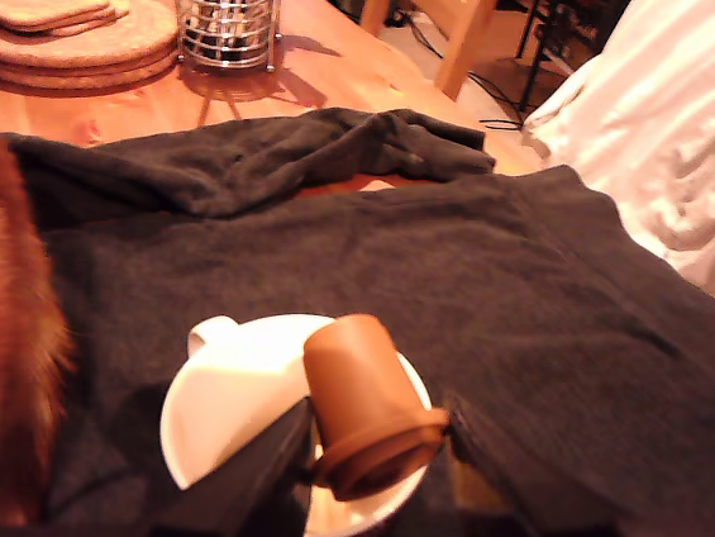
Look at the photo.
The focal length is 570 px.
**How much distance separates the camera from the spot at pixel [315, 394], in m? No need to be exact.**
0.13 metres.

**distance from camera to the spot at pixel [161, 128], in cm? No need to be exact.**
45 centimetres.

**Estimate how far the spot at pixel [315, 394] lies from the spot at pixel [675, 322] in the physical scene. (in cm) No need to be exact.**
28 centimetres.

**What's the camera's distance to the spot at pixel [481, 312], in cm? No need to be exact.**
32 centimetres.

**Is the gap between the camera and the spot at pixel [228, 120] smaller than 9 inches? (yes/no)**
No.

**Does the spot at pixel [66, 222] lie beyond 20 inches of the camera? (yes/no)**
No.

